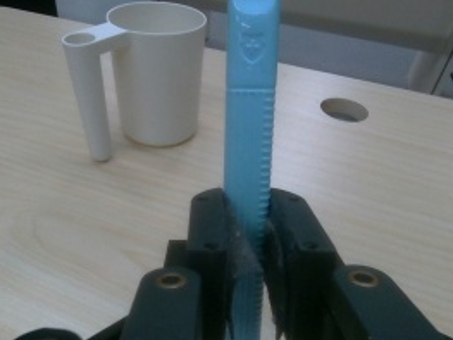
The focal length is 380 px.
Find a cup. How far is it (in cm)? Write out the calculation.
Pixel: (147, 64)
Endpoints: (74, 91), (200, 63)
Size in pixels = √((200 − 74)² + (91 − 63)²) = 129 px
Actual size ≈ 9.5 cm
Distance from the camera = focal length × actual size ÷ size in pixels = 380 × 9.5 ÷ 129 = 28.0 cm
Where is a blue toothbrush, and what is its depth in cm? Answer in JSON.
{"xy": [247, 92], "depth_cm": 7.6}
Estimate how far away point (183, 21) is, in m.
0.308
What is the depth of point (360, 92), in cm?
42.5
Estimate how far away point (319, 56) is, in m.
2.169
